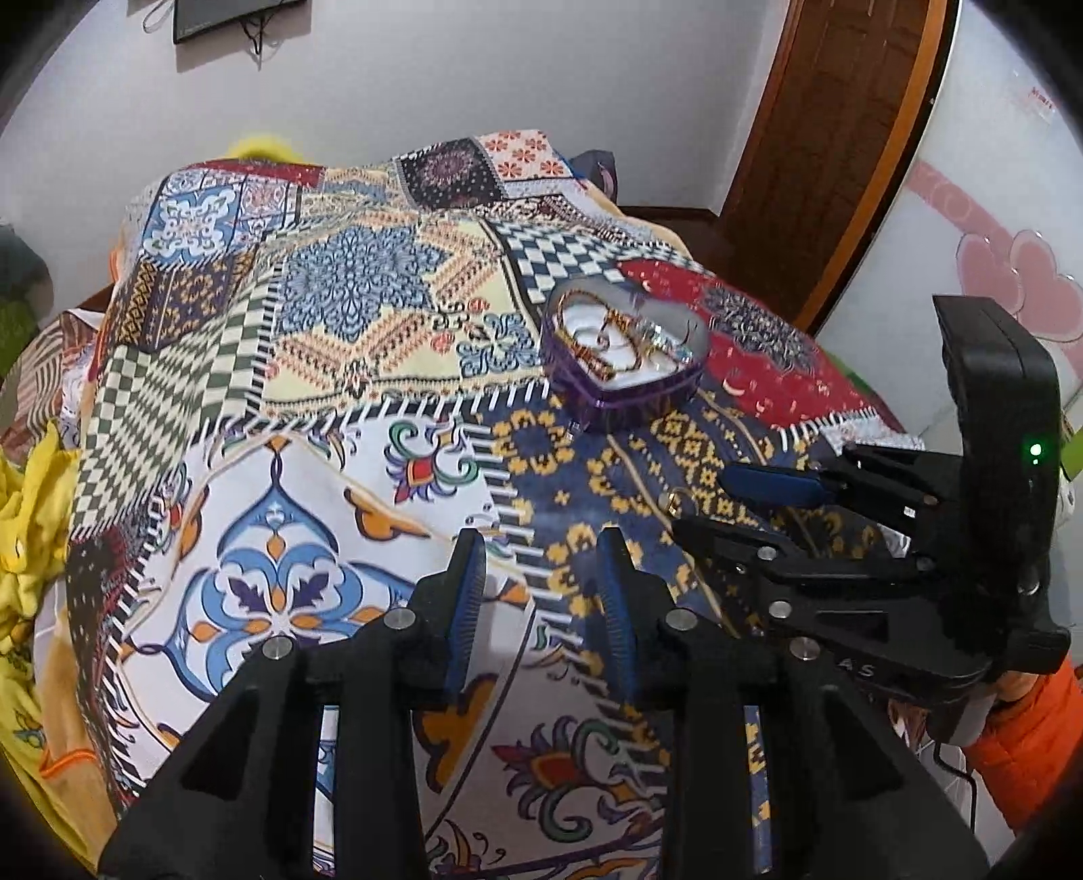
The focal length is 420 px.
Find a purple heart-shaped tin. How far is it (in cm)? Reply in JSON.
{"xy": [625, 389], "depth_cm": 19.5}
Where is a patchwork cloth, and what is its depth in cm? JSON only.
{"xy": [304, 405], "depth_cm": 19.1}
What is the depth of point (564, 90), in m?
1.095
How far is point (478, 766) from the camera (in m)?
0.092
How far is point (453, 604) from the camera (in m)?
0.086
